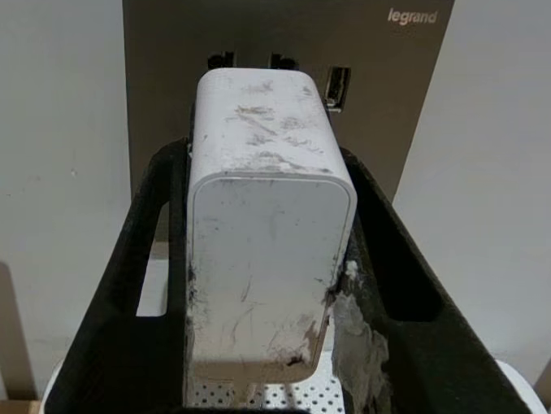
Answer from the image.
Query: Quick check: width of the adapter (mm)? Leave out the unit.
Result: 31
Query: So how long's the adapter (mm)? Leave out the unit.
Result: 72
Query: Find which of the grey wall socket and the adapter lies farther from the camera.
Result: grey wall socket
